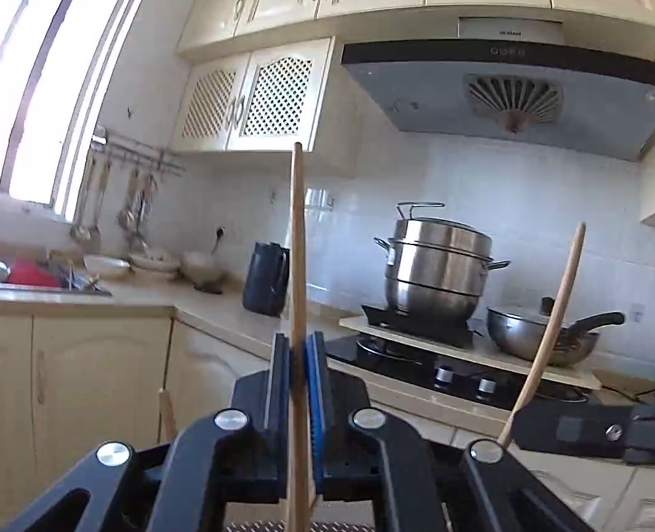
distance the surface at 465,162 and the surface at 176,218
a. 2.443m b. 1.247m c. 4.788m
b
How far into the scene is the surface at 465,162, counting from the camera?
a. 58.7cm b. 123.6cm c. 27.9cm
b
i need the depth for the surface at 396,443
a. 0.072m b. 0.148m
a
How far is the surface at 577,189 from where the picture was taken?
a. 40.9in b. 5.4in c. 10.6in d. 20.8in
a
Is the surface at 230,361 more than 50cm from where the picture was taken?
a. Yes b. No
a
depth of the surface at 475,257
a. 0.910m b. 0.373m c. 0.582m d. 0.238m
a
